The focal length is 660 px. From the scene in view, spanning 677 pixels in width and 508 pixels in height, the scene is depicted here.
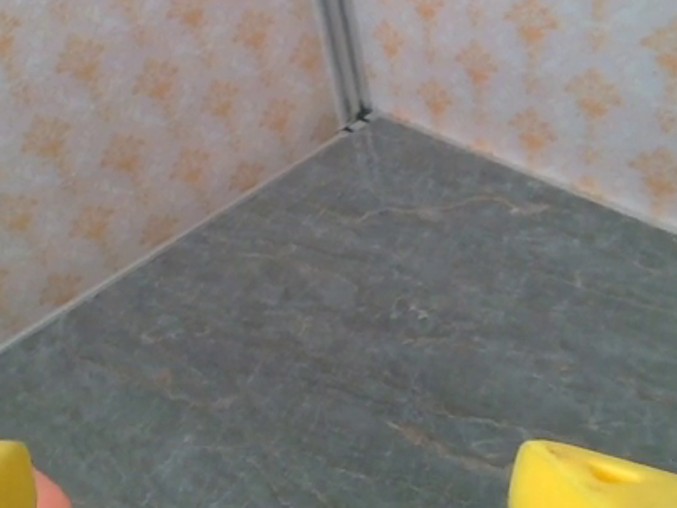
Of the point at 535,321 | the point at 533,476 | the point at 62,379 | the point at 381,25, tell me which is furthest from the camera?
the point at 381,25

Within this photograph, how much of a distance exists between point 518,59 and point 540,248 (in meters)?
0.201

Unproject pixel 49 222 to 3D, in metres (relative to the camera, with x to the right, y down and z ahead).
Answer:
(-0.341, -0.037, 0.740)

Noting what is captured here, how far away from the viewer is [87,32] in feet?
2.221

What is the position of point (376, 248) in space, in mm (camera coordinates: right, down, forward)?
(37, -6, 686)

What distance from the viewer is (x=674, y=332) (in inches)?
21.43

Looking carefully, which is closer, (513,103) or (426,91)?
(513,103)

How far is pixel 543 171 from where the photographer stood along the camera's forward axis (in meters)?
0.746

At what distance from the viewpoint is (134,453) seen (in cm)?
54.9

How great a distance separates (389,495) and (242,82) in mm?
546

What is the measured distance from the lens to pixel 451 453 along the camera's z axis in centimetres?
49.9

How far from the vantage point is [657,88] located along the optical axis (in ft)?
1.925

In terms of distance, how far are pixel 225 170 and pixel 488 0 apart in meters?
0.390

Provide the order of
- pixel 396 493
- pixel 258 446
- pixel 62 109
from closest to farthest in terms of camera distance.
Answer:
pixel 396 493 → pixel 258 446 → pixel 62 109

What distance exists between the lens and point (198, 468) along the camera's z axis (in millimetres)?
526

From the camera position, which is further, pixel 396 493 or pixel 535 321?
pixel 535 321

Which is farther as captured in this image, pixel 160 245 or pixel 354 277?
pixel 160 245

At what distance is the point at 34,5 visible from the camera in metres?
0.631

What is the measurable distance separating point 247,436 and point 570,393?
0.255 metres

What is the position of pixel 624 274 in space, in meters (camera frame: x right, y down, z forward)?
(0.247, 0.017, 0.598)

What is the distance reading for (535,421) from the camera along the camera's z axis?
1.662 feet

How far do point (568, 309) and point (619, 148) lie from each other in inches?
7.09

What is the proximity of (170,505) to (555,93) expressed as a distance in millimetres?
526
